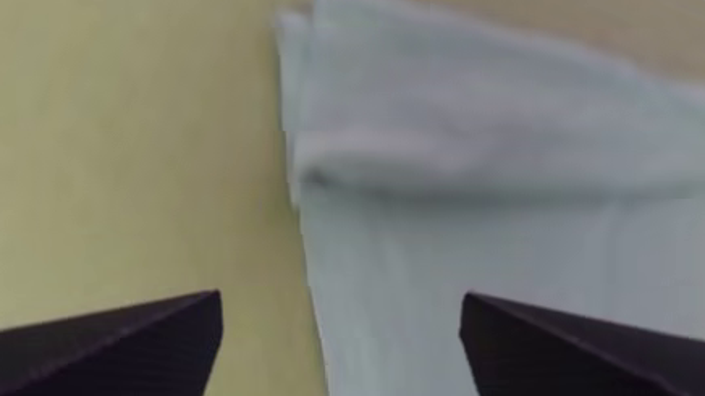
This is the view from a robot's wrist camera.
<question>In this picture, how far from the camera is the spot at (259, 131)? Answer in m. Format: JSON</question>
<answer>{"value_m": 0.275}</answer>
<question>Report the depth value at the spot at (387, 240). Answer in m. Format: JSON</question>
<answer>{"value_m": 0.287}</answer>
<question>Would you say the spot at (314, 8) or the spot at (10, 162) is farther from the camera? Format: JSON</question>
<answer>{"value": "spot at (314, 8)"}</answer>
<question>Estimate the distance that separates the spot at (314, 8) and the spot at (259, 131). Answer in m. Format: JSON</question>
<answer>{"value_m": 0.087}</answer>
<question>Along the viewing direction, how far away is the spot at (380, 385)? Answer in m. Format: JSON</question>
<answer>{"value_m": 0.262}</answer>
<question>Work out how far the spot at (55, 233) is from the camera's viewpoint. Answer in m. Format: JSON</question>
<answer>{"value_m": 0.222}</answer>
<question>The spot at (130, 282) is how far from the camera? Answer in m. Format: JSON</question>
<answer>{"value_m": 0.231}</answer>
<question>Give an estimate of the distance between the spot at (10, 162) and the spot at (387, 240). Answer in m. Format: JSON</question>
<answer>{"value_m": 0.189}</answer>
